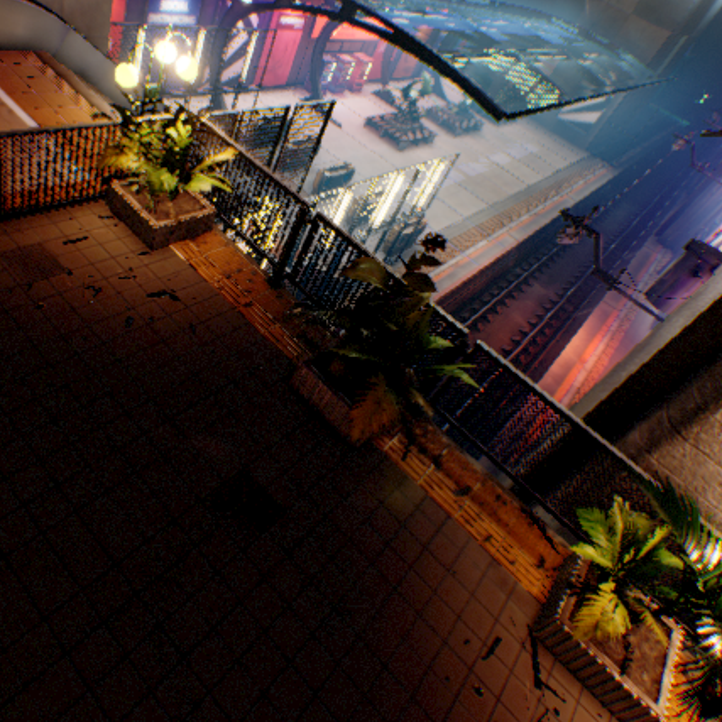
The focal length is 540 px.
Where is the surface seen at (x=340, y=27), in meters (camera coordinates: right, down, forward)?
(-1.03, -16.80, 25.46)

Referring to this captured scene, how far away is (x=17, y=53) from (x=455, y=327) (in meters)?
9.20

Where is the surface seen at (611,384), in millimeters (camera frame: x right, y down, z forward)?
(3201, 240, 7539)

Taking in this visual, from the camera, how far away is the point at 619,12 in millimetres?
37863

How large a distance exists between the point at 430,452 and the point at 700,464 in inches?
107

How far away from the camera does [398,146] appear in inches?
1148

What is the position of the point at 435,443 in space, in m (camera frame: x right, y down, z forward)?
(0.84, 0.93, 6.68)

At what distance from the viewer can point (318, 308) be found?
18.0 feet

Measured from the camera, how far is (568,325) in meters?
25.5

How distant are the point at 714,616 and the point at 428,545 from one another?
2.31 meters

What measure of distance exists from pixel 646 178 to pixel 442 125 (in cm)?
2491

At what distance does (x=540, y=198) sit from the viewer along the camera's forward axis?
32.1 metres

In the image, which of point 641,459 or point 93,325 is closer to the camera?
point 93,325

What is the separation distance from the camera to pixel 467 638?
5299 millimetres

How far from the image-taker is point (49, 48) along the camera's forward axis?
9.02 meters

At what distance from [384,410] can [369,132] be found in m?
26.9

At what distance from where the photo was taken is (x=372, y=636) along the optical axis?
4.92m

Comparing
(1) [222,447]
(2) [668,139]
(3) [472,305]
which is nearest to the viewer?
(1) [222,447]

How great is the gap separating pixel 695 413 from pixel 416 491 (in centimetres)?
293

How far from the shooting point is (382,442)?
6351 millimetres

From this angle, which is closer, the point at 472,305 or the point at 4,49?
the point at 4,49

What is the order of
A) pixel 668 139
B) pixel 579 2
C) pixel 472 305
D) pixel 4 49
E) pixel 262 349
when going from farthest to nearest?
pixel 668 139 > pixel 579 2 > pixel 472 305 > pixel 4 49 > pixel 262 349

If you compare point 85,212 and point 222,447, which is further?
point 85,212
